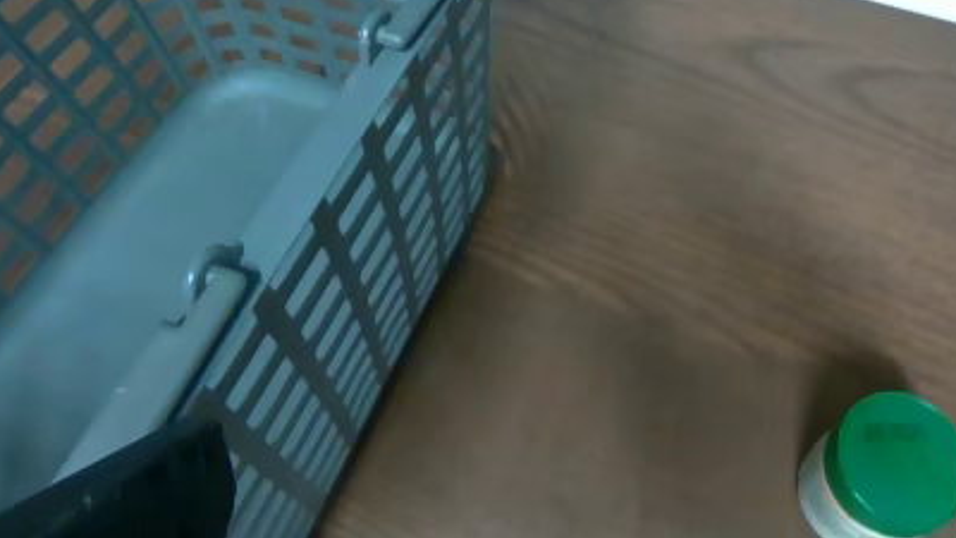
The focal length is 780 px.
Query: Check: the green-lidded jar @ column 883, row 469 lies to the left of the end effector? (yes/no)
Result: No.
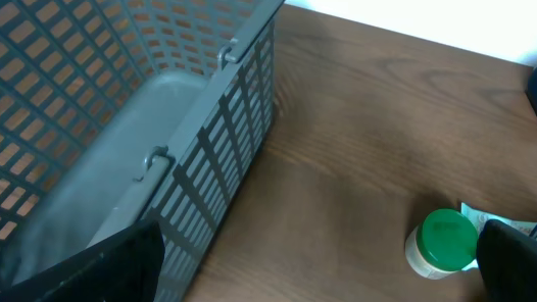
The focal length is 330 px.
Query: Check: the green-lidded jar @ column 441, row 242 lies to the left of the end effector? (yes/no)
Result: No.
